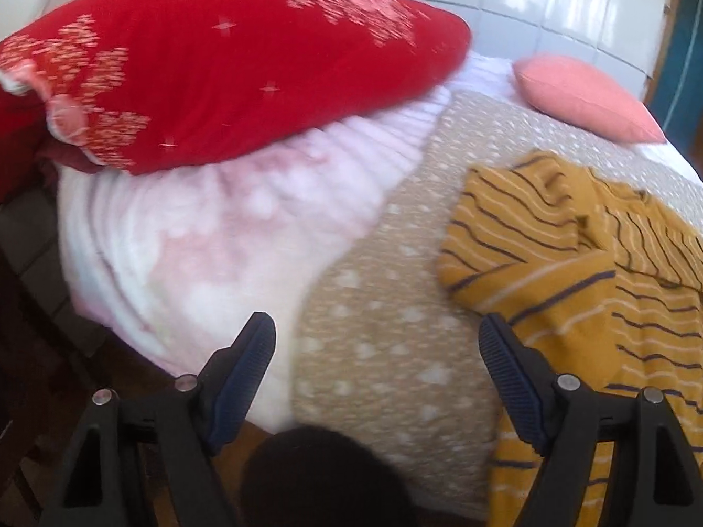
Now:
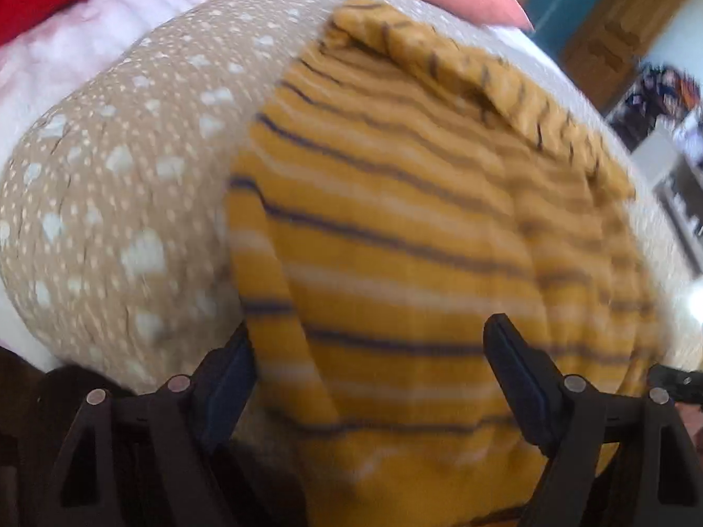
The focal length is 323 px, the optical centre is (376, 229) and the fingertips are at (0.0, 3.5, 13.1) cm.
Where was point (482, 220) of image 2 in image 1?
[619, 352]
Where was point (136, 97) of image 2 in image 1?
[410, 266]
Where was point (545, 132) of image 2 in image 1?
[673, 266]
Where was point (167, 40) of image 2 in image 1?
[411, 210]
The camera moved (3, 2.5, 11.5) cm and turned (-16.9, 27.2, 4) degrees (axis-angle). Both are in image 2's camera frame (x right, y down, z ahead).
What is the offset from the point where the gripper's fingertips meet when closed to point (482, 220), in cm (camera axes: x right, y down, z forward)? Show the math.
Match in image 1: (619, 352)
Lens distortion: too large to triangulate
Estimated depth ≈ 16.5 cm
Right of the camera ≈ 5.6 cm
Down from the camera ≈ -0.5 cm
From the fingertips = (right, down, depth) - fingertips = (5.6, -0.5, 16.5) - (0.0, 3.5, 13.1) = (5.6, -4.0, 3.4) cm
Between the fingers? no
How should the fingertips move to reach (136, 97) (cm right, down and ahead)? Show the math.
Match in image 1: (410, 266)
Lens distortion: too large to triangulate
Estimated depth ≈ 12.3 cm
Right of the camera ≈ -12.6 cm
Down from the camera ≈ -6.9 cm
From the fingertips = (right, down, depth) - fingertips = (-12.6, -6.9, 12.3) - (0.0, 3.5, 13.1) = (-12.6, -10.4, -0.8) cm
Between the fingers? no
